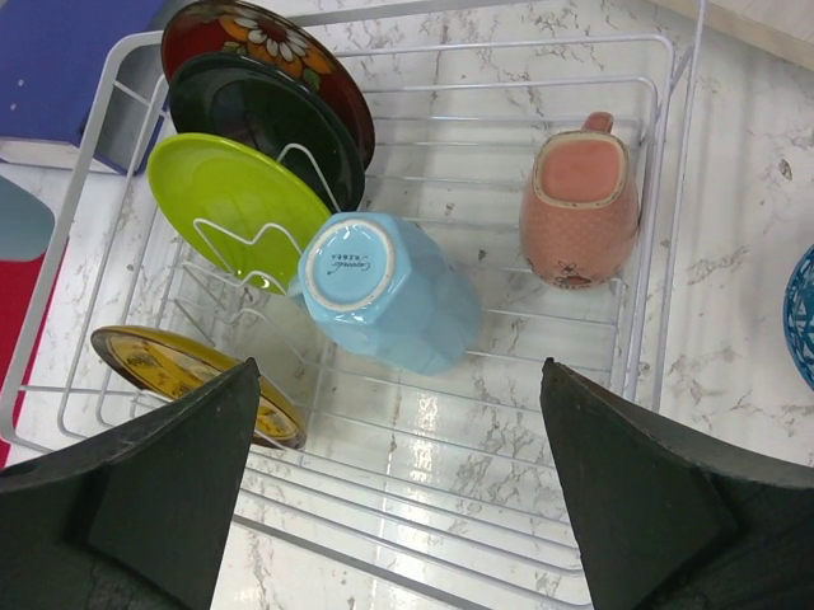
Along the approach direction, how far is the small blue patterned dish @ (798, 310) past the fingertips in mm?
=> 80 mm
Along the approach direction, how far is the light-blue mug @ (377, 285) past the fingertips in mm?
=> 77 mm
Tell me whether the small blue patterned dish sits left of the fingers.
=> no
